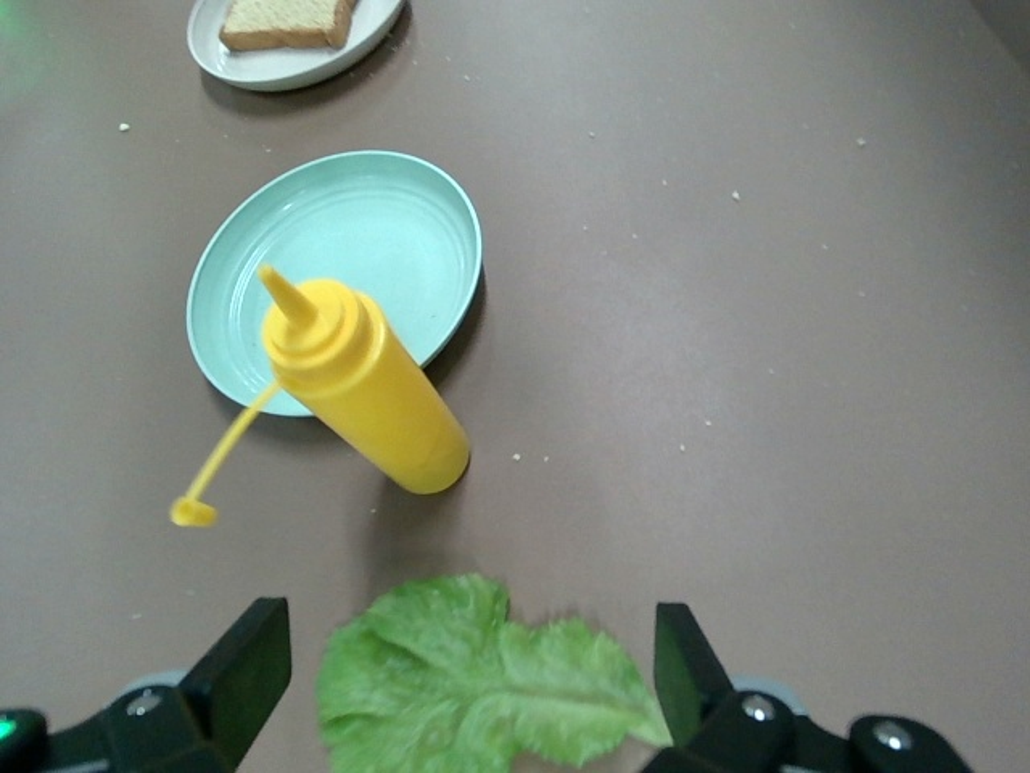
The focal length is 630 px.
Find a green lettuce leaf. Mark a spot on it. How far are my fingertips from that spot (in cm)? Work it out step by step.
Where the fingertips would meet: pixel (477, 616), depth ~ 16.4 cm
Green lettuce leaf: pixel (435, 685), depth ~ 29.7 cm
Ahead = object depth - fingertip depth = 29.7 - 16.4 = 13.3 cm
Right of the fingertips ~ -2.9 cm
Down from the fingertips ~ 8.2 cm
Straight-line distance = sqrt(ahead**2 + right**2 + down**2) = sqrt(13.3**2 + (-2.9)**2 + 8.2**2) = 15.9 cm
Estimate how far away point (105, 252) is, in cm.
47.9
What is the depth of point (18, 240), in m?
0.502
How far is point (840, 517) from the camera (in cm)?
30.6
